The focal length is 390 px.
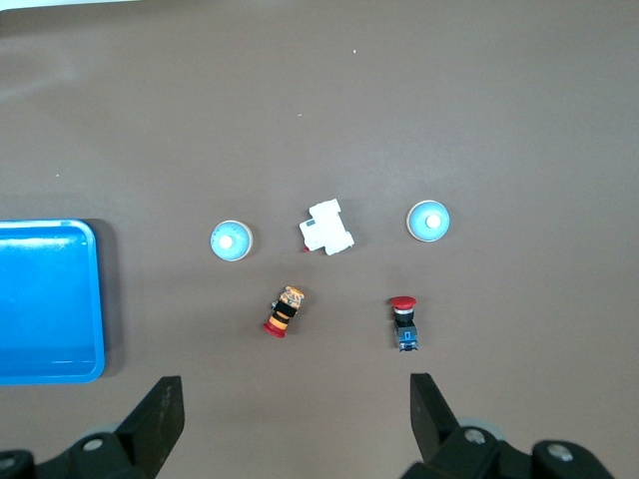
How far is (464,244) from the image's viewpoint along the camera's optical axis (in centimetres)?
60.5

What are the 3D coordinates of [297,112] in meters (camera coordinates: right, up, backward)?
(-0.039, 0.201, -0.601)

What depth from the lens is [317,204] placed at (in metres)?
0.61

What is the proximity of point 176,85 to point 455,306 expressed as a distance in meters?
0.56

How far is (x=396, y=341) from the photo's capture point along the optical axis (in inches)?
24.44

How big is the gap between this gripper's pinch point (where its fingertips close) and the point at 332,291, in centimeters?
45.7

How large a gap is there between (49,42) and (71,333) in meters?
0.47

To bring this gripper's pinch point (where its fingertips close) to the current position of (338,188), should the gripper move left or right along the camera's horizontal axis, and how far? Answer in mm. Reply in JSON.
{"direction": "right", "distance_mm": 38}

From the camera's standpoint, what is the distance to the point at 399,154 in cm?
59.9

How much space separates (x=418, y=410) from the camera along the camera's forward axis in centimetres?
13.6

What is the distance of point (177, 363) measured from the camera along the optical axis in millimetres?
638

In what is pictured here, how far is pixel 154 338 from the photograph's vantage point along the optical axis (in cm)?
63.6

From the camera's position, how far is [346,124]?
0.60 m

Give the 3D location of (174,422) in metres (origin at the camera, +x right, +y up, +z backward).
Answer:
(-0.054, -0.067, -0.141)

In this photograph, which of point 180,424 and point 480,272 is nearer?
point 180,424

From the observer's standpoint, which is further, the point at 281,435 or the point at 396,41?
the point at 281,435

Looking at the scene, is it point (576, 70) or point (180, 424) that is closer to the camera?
point (180, 424)

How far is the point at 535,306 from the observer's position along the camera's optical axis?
0.61 metres

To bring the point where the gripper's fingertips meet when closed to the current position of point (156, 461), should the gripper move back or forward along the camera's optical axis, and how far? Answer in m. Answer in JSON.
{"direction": "back", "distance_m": 0.041}

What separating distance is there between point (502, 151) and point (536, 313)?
26.2cm

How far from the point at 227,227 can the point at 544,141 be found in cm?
50.3

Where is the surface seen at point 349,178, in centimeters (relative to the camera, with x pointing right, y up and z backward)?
(4.4, 9.8, -60.5)

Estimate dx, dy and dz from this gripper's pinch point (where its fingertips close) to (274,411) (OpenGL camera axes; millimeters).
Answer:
(-68, -223, -474)

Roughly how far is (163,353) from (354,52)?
57.3 centimetres

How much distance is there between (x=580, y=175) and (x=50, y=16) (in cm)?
86.4
